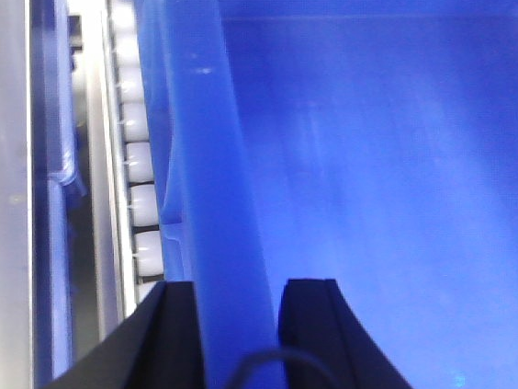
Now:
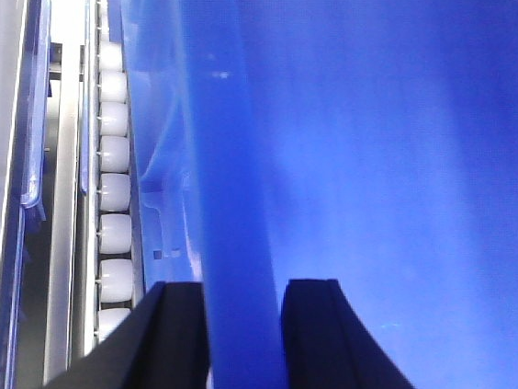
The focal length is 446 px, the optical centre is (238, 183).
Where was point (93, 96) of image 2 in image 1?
[109, 62]
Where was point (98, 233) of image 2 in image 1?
[130, 206]
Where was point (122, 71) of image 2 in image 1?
[135, 32]
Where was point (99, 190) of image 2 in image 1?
[126, 162]
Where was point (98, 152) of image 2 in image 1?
[121, 121]
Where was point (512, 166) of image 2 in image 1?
out of view
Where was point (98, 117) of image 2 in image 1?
[117, 84]
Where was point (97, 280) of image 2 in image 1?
[134, 254]
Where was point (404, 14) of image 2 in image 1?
out of view
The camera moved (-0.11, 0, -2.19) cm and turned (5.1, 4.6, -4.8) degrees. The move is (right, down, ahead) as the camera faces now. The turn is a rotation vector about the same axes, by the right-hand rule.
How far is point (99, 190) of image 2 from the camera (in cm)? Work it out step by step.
In image 1: (126, 162)
Lens distortion: small
With the camera's turn undone = (126, 162) rotated by (-5.1, -4.6, 4.8) degrees = (88, 191)
Disparity in x = 88 − 99 = -11 px
Pixels from centre = 88 − 238 = -150 px
Depth = (focal length × move right − pixels from centre × move ahead) / disparity = (446 × (-0.11) − (-150) × (-2.19)) / (-11) = (-49.06 − 328.5) / (-11) = -377.56 / (-11) = 34.3 cm
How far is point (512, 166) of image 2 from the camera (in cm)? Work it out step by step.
In image 1: out of view, so can't triangulate
Depth by eye ≈ 31.9 cm
